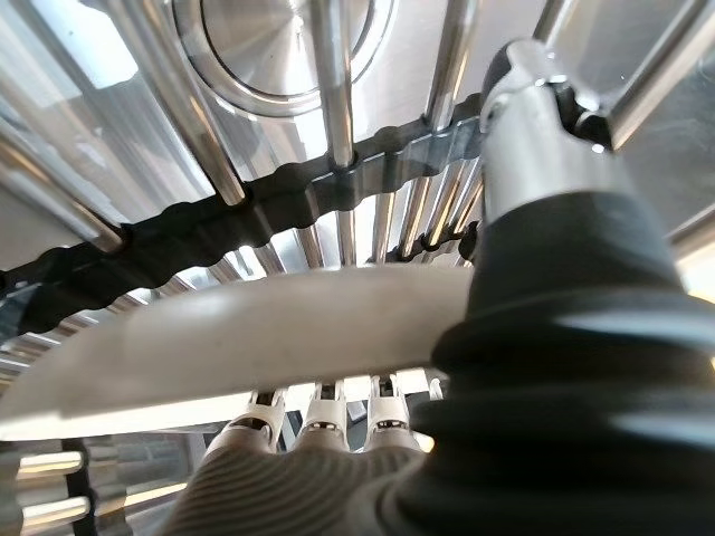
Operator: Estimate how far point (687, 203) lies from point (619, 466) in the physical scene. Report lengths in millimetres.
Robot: 458
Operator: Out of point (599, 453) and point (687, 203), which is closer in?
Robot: point (599, 453)
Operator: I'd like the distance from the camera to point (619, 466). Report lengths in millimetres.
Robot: 41
